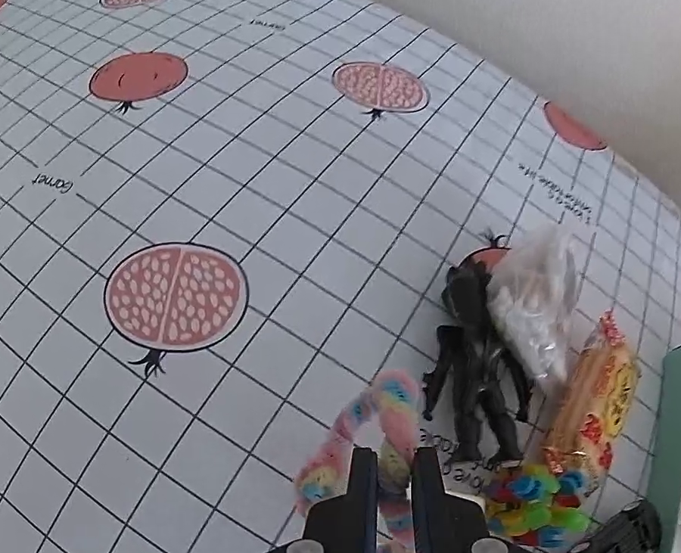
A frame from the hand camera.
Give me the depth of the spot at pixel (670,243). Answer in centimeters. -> approx. 32.4cm
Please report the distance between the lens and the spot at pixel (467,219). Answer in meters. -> approx. 0.278m
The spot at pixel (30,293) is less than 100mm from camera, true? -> no
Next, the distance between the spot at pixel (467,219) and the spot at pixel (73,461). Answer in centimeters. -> approx. 25.2cm
